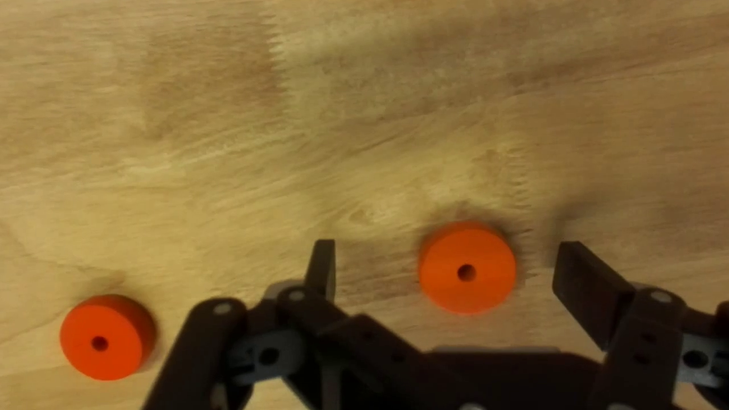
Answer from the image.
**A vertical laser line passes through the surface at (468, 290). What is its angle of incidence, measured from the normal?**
Approx. 4°

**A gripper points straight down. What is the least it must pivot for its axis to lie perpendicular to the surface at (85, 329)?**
Approx. 1°

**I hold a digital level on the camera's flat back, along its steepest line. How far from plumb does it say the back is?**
Approx. 77°

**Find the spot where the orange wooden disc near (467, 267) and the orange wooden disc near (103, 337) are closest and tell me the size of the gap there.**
Approx. 4.6 in

